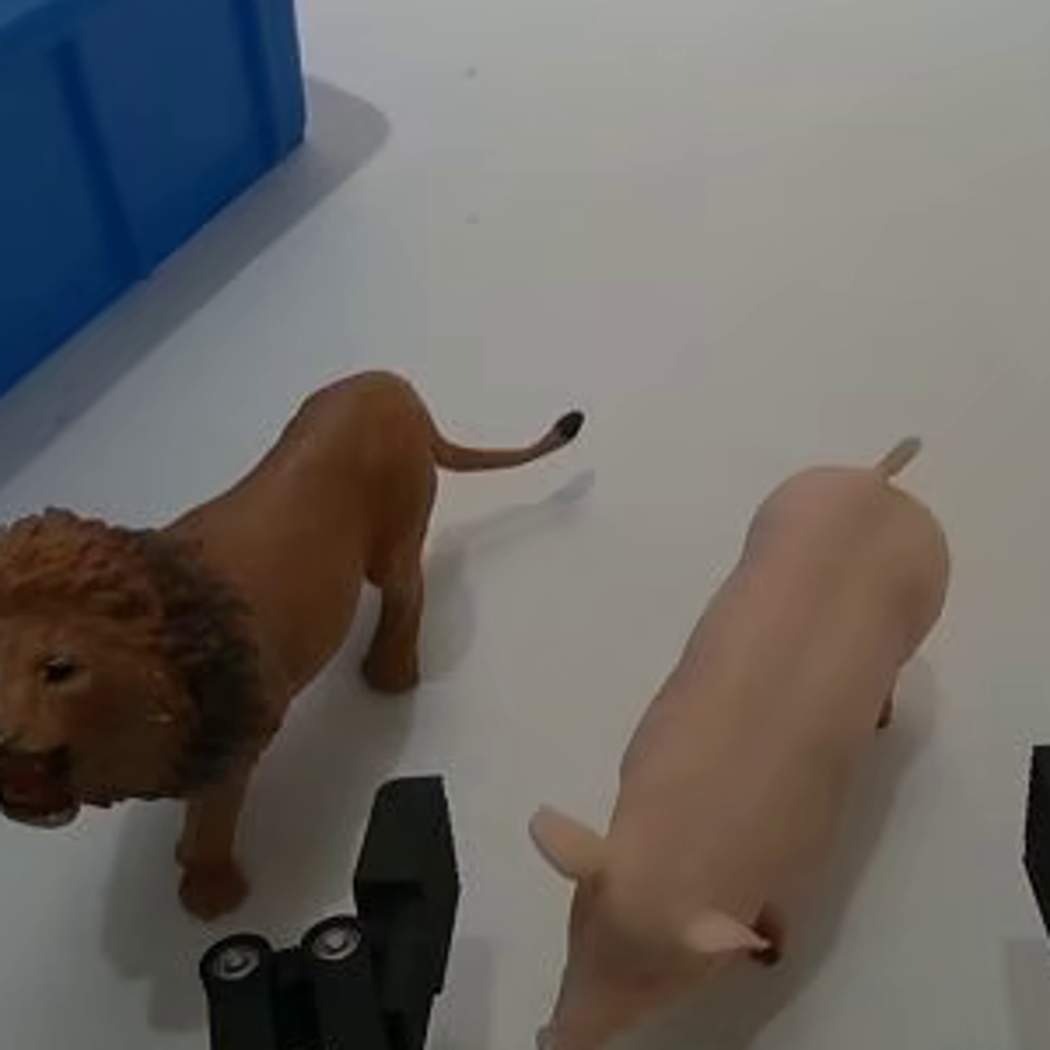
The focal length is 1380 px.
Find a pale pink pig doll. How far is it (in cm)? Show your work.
Location: (750, 743)
Edges: (540, 1044), (928, 513)
Span in pixels = sqrt((928 - 540)^2 + (1044 - 513)^2) = 658 px
Real span: about 8.8 cm
Depth = focal length * real span / span in pixels = 1380 * 8.8 / 658 = 18.5 cm
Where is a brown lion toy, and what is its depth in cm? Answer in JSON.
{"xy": [113, 659], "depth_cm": 14.6}
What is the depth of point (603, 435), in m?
0.263
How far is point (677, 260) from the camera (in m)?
0.299
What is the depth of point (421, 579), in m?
0.218
